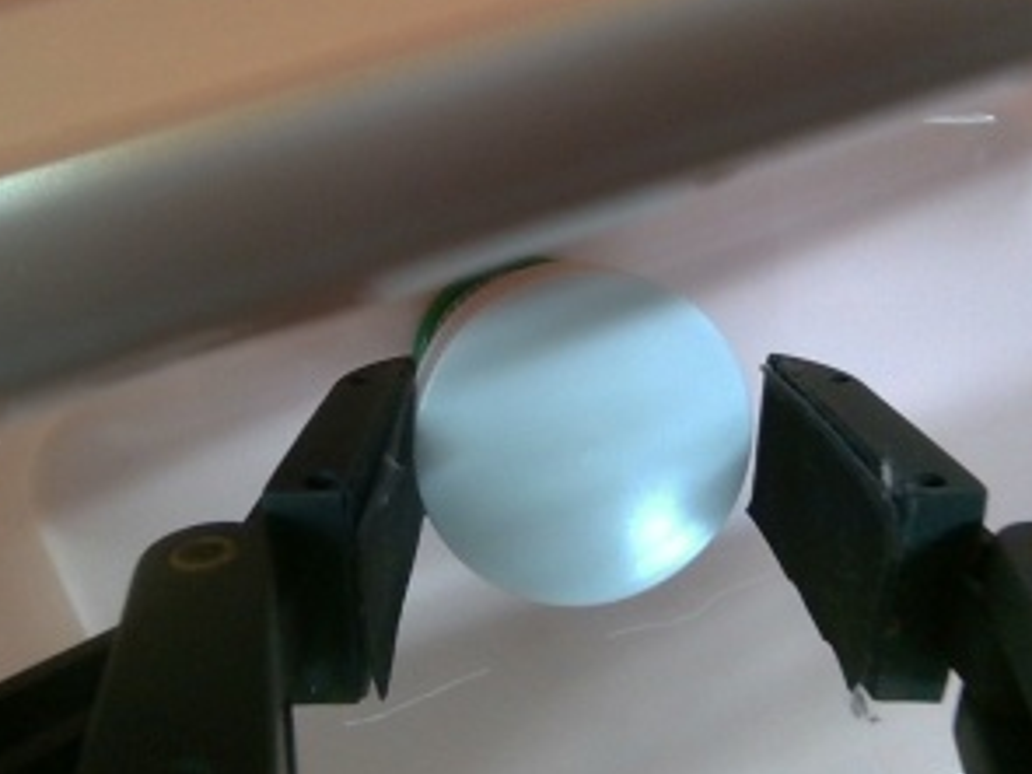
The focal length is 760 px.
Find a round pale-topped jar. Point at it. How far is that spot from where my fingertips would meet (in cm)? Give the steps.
Where the fingertips would meet: pixel (582, 418), depth ≈ 11.4 cm
Round pale-topped jar: pixel (582, 436), depth ≈ 8.3 cm
Forward = object depth − fingertip depth = 8.3 − 11.4 = -3.1 cm
Right of the fingertips ≈ -0.3 cm
Down from the fingertips ≈ 0.0 cm
Total distance = √(forward² + right² + down²) = √((-3.1)² + (-0.3)² + 0.0²) = 3.1 cm
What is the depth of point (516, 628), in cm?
14.8
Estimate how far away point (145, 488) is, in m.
0.133
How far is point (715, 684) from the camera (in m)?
0.157
